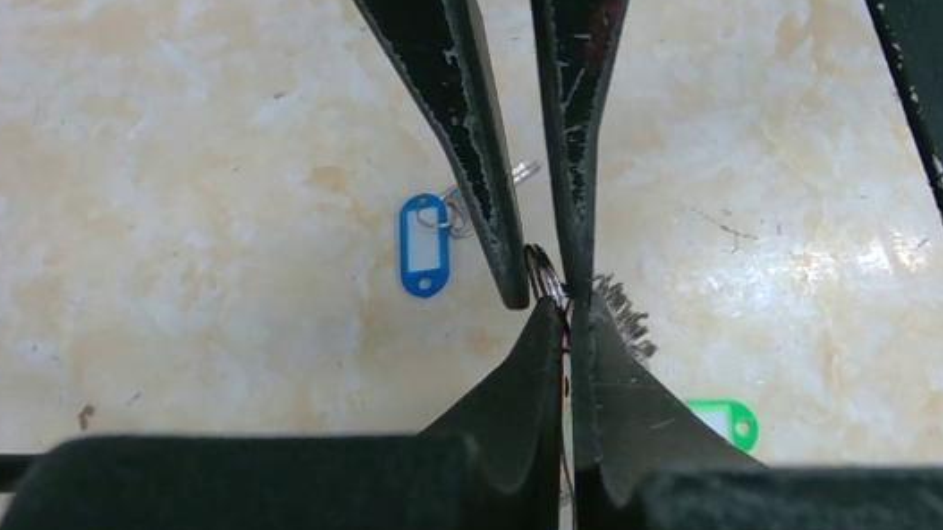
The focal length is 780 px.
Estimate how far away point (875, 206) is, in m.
0.347
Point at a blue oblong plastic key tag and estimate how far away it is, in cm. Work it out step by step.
Position in the image: (424, 212)
Endpoints: (424, 194), (424, 296)
Size in pixels = 296 - 194 = 102 px
Real size ≈ 4.8 cm
Distance from the camera = focal length · real size / size in pixels = 780 · 4.8 / 102 = 36.7 cm
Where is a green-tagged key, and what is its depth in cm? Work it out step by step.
Position in the image: (736, 416)
Endpoints: (707, 400), (756, 439)
Size in pixels = √((756 - 707)² + (439 - 400)²) = 63 px
Real size ≈ 2.4 cm
Distance from the camera = focal length · real size / size in pixels = 780 · 2.4 / 63 = 29.7 cm
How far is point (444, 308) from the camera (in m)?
0.340
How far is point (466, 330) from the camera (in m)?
0.335
